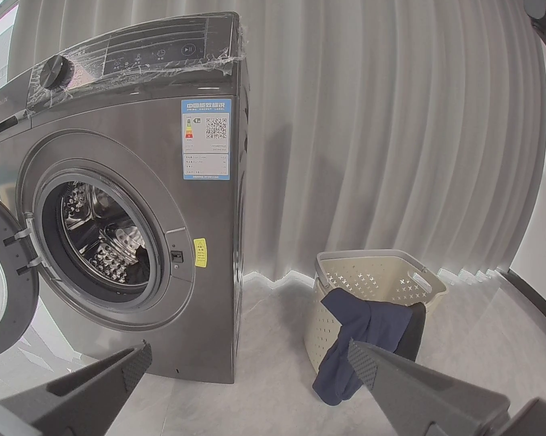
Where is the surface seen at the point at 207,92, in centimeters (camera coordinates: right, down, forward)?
(-8.1, -16.7, 24.5)

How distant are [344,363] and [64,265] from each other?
0.714 metres

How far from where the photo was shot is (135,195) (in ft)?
0.967

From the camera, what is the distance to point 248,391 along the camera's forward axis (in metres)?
0.500

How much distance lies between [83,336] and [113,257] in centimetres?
28.4

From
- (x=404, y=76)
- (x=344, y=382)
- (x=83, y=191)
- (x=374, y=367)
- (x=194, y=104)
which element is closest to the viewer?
(x=374, y=367)

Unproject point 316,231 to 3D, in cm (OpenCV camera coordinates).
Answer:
(20.5, 6.1, 98.8)

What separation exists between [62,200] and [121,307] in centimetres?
29.1

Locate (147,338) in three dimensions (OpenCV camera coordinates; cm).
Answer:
(-30.6, 29.6, 40.5)

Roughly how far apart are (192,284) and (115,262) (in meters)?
0.448

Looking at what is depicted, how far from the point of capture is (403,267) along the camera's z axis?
2.261 ft

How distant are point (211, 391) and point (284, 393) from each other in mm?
223

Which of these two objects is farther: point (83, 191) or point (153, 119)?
point (83, 191)

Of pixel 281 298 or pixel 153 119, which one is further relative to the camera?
pixel 281 298

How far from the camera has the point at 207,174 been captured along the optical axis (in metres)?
0.284

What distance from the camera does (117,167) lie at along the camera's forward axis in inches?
10.76

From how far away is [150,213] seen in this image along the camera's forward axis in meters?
0.308

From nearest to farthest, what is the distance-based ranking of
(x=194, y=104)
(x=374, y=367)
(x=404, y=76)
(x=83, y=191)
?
(x=374, y=367) → (x=194, y=104) → (x=83, y=191) → (x=404, y=76)

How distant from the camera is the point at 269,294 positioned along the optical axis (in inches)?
37.12

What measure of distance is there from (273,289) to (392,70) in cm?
110.8

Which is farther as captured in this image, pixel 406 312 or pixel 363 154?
pixel 363 154

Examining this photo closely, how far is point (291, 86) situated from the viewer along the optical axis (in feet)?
2.324

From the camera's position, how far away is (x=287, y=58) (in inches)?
26.83
